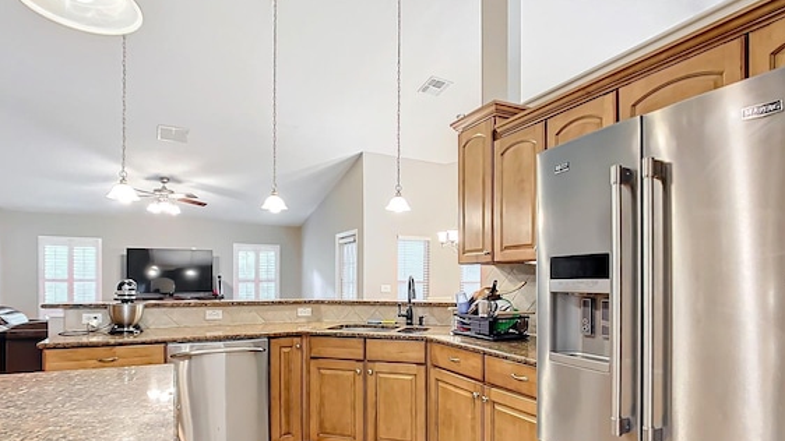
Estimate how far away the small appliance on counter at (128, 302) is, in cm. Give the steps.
Edges: (126, 278), (126, 334)
Real span ≈ 38.0 cm
Apparent span = 334 − 278 = 56 px
Focal length ≈ 440 px
Distance from the camera = focal length × real span / apparent span = 440 × 38.0 / 56 = 298.6 cm
